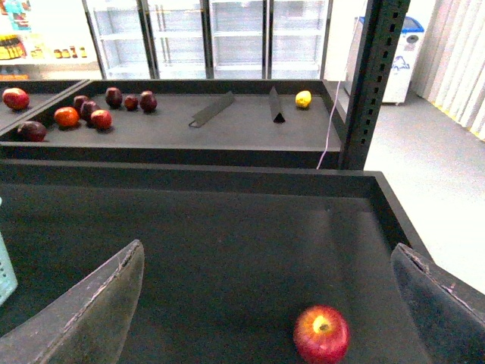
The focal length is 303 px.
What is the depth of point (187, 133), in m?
1.14
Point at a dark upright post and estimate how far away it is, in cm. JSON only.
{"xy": [371, 83], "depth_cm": 65.4}
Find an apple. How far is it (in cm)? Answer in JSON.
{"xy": [320, 333], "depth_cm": 41.7}
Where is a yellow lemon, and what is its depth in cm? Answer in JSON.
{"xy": [303, 98], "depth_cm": 132.2}
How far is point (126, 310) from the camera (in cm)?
8.6
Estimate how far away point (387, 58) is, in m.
0.62
